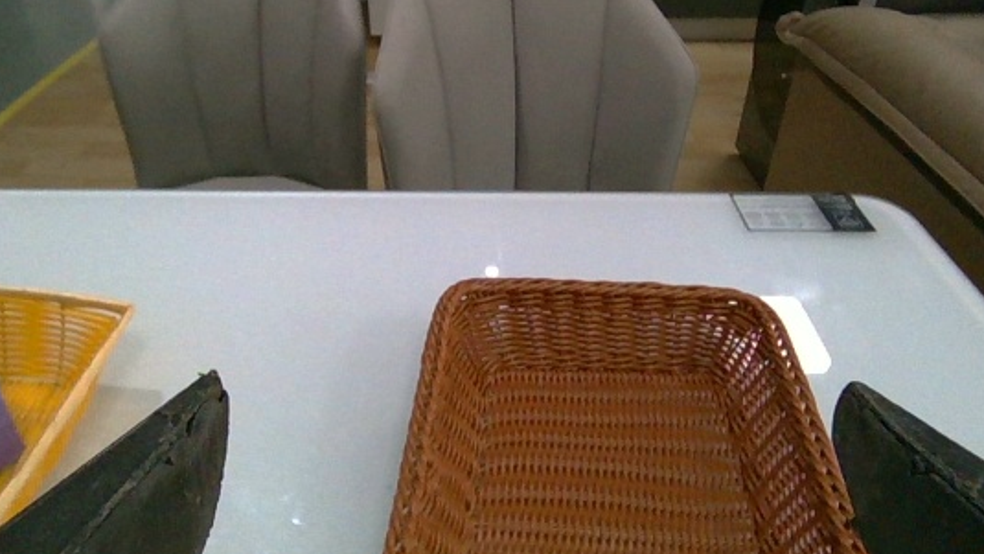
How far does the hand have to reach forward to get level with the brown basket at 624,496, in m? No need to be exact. About 0.25 m, forward only.
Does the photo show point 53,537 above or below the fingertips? Point 53,537 appears below the fingertips in the photo.
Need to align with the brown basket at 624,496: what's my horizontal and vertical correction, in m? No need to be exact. Slide 0.09 m right and 0.31 m down.
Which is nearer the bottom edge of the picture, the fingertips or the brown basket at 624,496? The brown basket at 624,496 is closer to the bottom edge than the fingertips.
